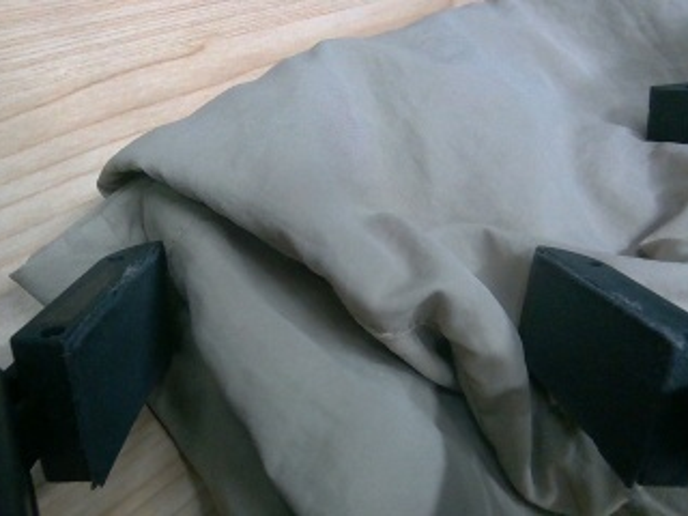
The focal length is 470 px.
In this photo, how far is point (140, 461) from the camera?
84 mm

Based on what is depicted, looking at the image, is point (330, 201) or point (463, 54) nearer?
point (330, 201)

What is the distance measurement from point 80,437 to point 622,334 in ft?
0.256

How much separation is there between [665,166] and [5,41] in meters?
0.198

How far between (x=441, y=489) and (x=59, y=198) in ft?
0.340

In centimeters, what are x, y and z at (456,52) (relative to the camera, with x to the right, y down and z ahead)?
(3.7, -6.8, 15.9)

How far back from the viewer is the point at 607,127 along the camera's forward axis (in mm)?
161

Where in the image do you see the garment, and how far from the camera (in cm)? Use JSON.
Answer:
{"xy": [364, 248], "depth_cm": 8.3}

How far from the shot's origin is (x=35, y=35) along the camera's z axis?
131 mm

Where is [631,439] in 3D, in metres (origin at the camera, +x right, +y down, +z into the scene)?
(0.041, 0.026, 0.071)

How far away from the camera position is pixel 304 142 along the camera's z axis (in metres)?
0.092

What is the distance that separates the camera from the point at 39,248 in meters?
0.100

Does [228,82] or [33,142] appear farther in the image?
[228,82]

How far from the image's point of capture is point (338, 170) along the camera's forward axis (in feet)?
0.302

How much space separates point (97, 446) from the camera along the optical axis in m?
0.062

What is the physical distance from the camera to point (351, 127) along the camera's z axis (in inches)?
3.97

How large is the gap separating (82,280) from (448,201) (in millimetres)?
76
